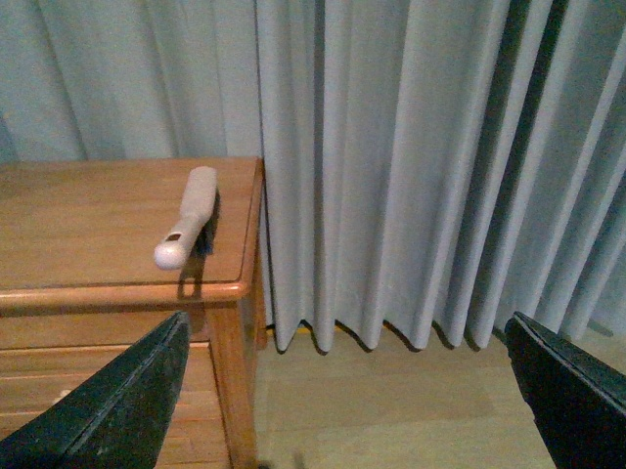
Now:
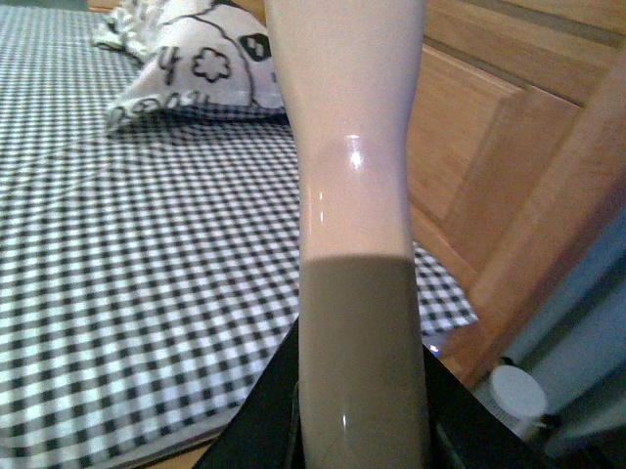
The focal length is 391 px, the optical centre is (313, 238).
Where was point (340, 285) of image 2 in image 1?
moved
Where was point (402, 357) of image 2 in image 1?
on the gripper
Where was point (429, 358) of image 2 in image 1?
on the gripper
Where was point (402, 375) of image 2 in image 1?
on the gripper
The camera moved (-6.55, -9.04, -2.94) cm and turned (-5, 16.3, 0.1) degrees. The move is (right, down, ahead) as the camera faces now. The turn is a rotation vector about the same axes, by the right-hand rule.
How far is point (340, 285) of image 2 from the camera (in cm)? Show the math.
Match in image 1: it moved, so can't triangulate
Estimated depth ≈ 7.3 cm
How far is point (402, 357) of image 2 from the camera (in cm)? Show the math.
Match in image 1: it moves with the camera, so can't triangulate
Estimated depth ≈ 7.0 cm
